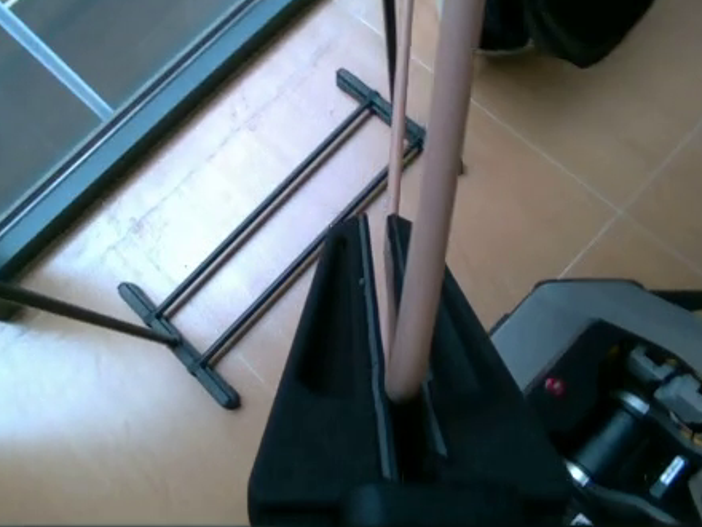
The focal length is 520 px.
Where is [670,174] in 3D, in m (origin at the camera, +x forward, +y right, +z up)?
(1.196, 0.735, 0.203)

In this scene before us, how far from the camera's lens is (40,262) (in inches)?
48.94

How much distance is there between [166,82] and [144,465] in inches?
36.14

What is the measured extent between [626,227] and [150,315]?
42.69 inches

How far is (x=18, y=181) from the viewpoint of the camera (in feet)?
3.88

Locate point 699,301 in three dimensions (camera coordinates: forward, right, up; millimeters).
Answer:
(933, 623, -67)

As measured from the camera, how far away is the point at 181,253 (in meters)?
1.22

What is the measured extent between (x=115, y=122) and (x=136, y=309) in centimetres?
47.9

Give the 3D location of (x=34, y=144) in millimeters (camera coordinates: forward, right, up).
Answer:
(1144, -709, 267)

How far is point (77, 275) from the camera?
48.28 inches

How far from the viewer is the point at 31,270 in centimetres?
123.9

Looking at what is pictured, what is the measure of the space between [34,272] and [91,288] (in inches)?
6.32

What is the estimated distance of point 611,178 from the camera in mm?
1205

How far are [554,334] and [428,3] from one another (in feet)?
3.02

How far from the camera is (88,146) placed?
49.56 inches

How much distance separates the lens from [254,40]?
52.68 inches

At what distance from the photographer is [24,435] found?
1143 millimetres

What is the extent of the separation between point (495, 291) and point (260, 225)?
55.5 cm
